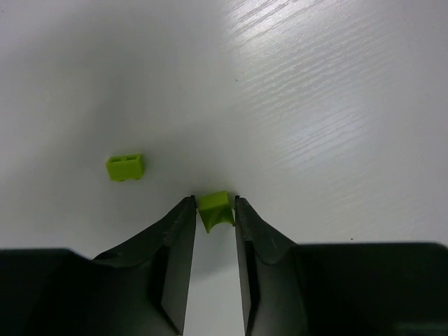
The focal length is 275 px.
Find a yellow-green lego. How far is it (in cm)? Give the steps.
Position in the image: (215, 211)
Opposite edges: (200, 215), (231, 208)
Size in the image = √((231 − 200)² + (215 − 208)²) = 32 px
True size ≈ 1.7 cm
Depth = focal length × true size / size in the image = 275 × 1.7 / 32 = 14.6 cm
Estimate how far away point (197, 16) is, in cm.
11.4
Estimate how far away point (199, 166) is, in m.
0.143
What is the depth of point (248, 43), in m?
0.120
